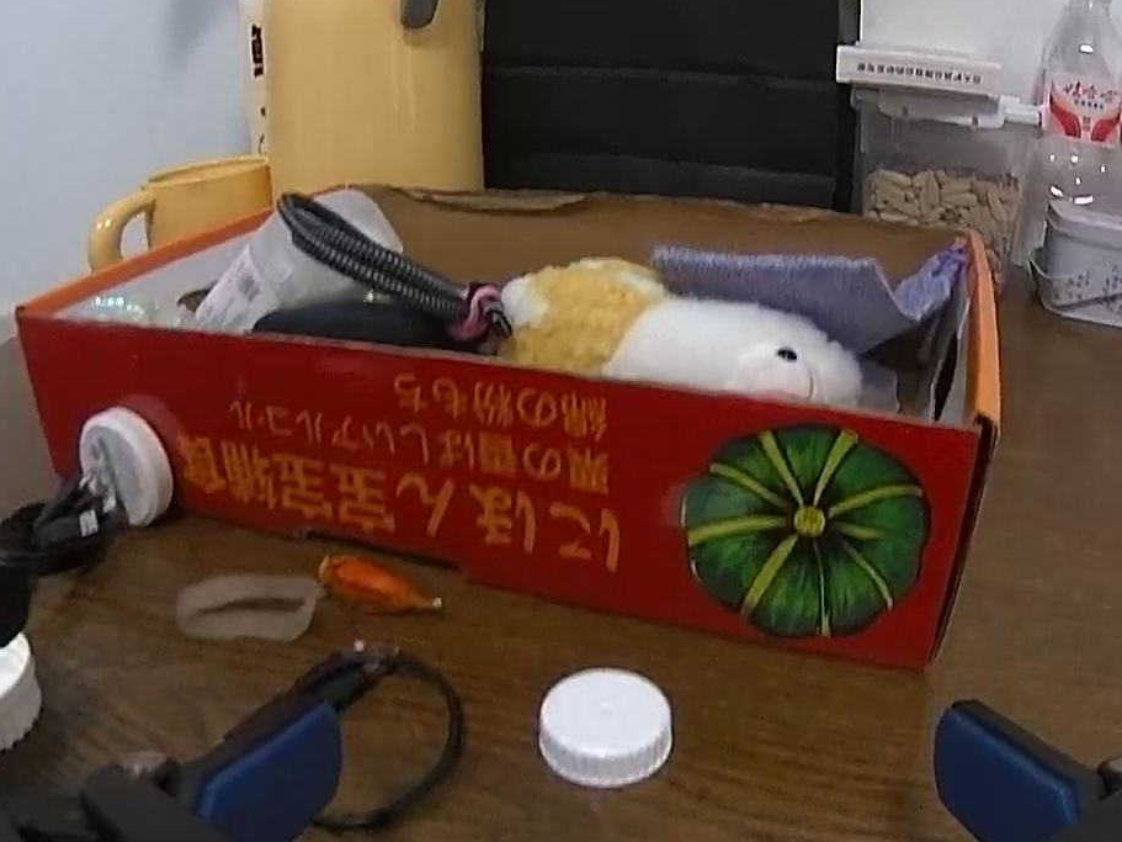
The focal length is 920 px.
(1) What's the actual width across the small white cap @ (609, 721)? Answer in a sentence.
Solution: The small white cap @ (609, 721) has a width of 1.1 inches.
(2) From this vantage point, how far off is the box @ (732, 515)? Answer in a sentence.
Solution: The range from the camera to the box @ (732, 515) is 8.5 inches.
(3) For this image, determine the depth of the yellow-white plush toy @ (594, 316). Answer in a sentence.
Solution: The yellow-white plush toy @ (594, 316) is at a depth of 11.1 inches.
